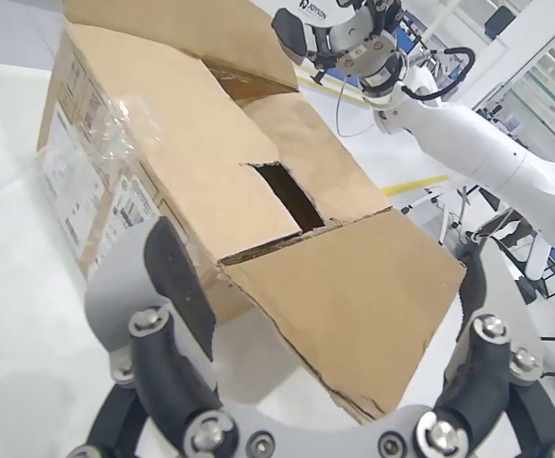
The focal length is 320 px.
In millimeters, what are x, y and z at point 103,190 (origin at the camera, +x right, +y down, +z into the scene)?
(-128, -29, 250)

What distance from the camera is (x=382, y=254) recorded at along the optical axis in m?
0.28

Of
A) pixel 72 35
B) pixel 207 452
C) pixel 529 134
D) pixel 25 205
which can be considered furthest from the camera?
pixel 529 134

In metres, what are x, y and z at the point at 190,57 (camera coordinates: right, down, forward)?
(-0.086, -0.171, 0.321)

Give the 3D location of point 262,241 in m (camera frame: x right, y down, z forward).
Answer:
(-0.010, 0.008, 0.214)

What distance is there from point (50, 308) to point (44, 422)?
0.09 meters

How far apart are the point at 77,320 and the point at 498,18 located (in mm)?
6675

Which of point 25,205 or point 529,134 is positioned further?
point 529,134

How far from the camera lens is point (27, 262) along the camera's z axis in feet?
0.96

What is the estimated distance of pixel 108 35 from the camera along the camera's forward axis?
26.1 cm

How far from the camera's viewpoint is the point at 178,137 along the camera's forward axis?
23.5cm

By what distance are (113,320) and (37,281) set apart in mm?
260

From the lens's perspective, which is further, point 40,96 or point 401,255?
point 40,96

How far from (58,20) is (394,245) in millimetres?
2033

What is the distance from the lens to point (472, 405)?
0.190 ft

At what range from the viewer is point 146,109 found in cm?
23.4

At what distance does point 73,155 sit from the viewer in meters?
0.27

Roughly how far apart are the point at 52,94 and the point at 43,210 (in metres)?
0.11

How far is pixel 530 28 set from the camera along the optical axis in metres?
4.07

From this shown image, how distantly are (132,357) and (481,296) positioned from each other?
98 mm

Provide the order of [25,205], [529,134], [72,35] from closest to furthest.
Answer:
1. [72,35]
2. [25,205]
3. [529,134]

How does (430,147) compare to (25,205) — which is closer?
(25,205)

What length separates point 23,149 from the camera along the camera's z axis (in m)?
0.36
